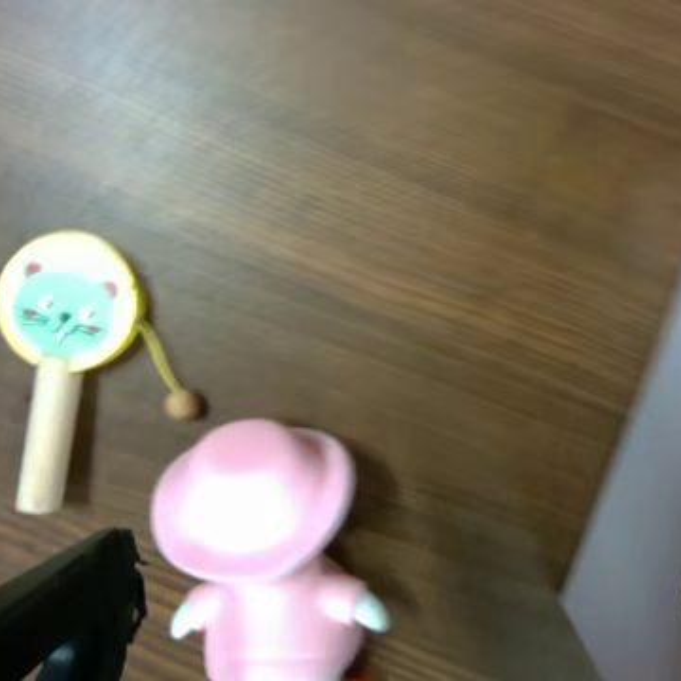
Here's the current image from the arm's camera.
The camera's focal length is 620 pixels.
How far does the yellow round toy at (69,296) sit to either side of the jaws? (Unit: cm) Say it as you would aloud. thirteen centimetres to the left
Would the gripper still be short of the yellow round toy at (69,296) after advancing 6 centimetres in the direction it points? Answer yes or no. yes
